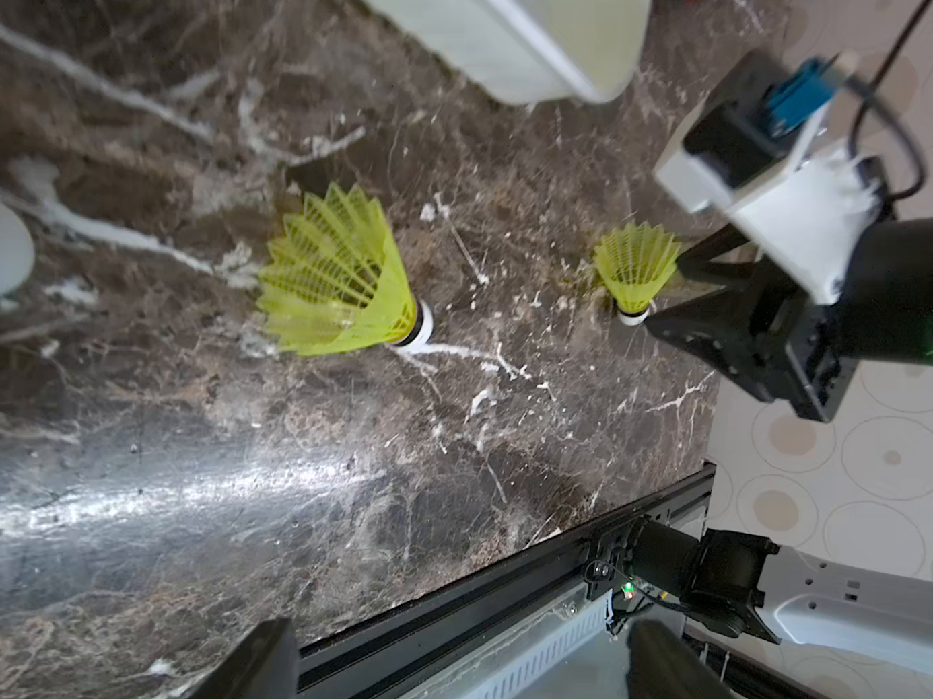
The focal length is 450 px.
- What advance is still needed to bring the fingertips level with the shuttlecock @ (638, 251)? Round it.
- 12in along the approach axis.
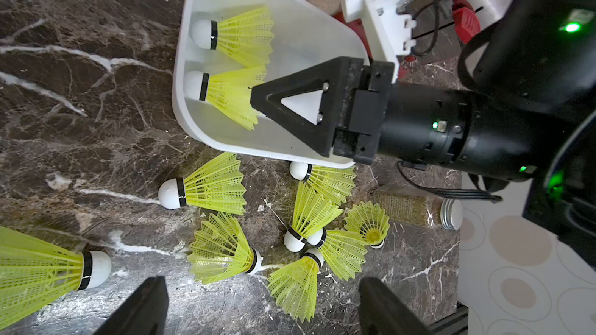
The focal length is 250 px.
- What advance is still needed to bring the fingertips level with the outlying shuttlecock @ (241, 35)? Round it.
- 8in along the approach axis.
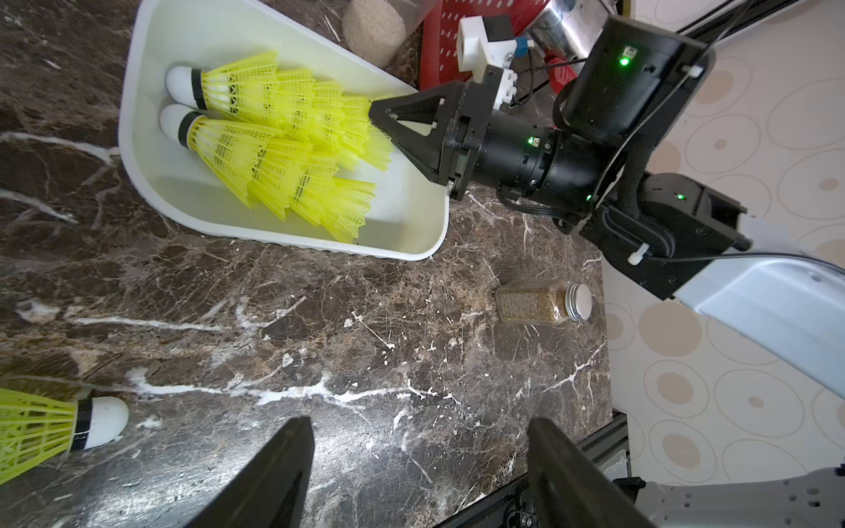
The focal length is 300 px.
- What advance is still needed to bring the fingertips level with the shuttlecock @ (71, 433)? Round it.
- 2in along the approach axis.
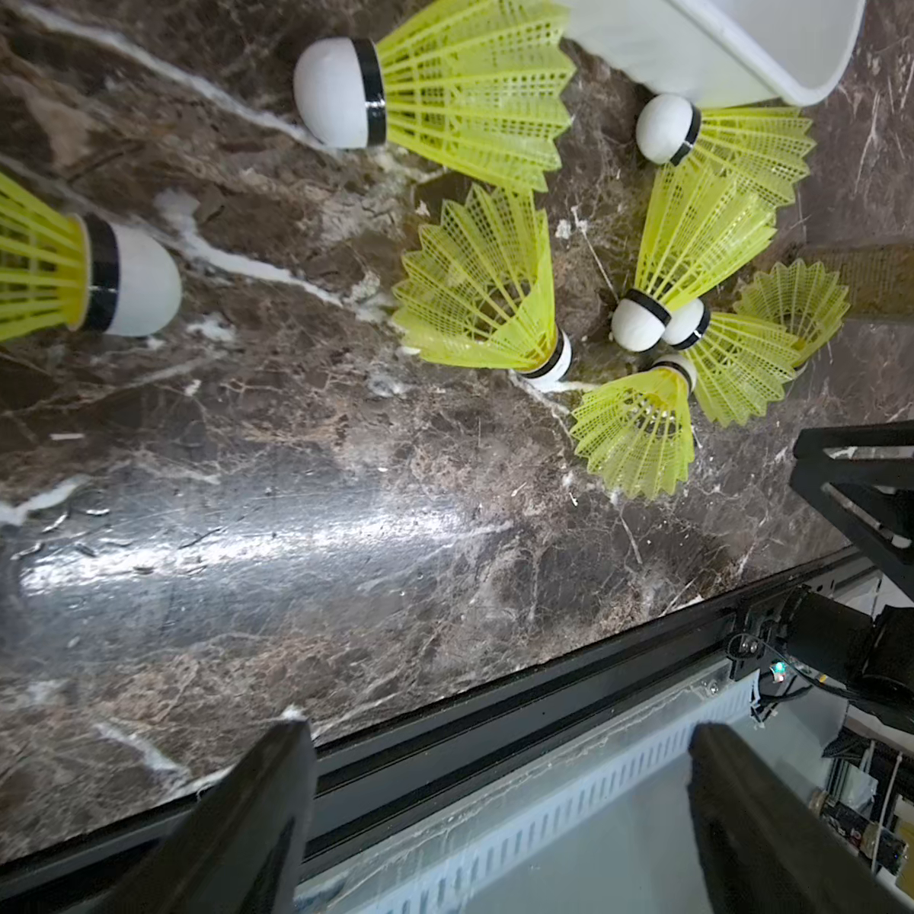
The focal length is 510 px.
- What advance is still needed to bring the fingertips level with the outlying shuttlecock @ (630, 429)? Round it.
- 7in along the approach axis.
